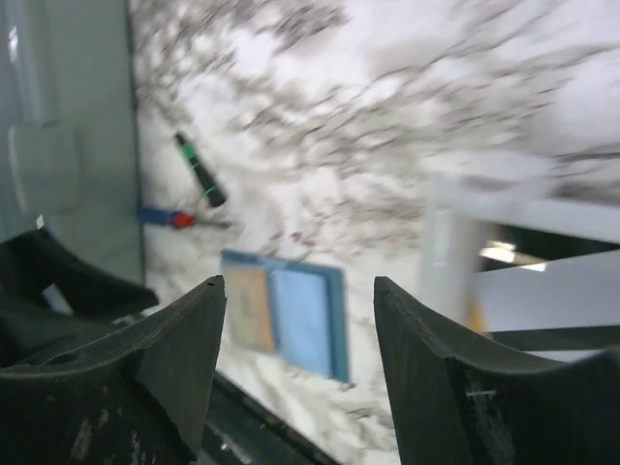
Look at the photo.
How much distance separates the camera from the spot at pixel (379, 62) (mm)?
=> 251 millimetres
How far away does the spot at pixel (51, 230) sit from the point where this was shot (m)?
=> 0.417 metres
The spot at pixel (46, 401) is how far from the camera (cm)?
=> 5.0 centimetres
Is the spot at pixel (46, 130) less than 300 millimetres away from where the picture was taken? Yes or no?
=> No
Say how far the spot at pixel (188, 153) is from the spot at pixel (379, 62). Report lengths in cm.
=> 23.0 centimetres
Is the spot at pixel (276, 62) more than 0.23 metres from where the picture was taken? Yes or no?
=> Yes
